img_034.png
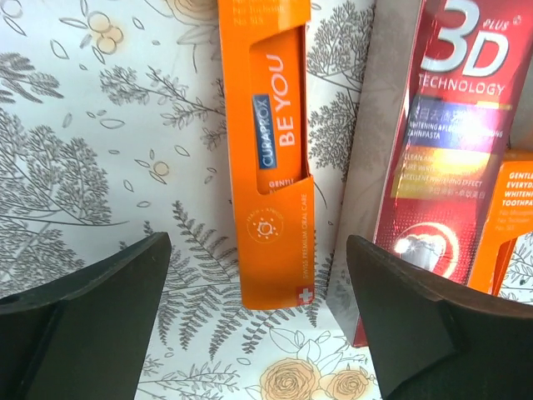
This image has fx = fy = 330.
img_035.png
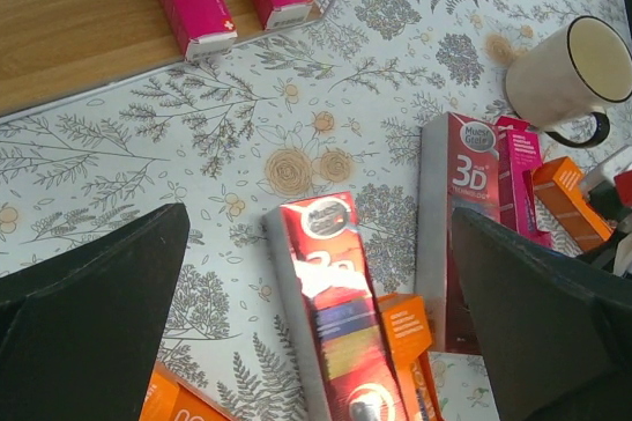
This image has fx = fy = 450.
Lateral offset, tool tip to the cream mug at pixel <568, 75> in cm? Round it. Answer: It's 22 cm right.
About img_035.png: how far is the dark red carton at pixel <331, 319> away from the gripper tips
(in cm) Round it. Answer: roughly 18 cm
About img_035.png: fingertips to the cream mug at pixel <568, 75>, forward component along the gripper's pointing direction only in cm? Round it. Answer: Looks like 24 cm.
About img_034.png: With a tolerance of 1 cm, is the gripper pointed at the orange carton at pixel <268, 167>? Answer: No.
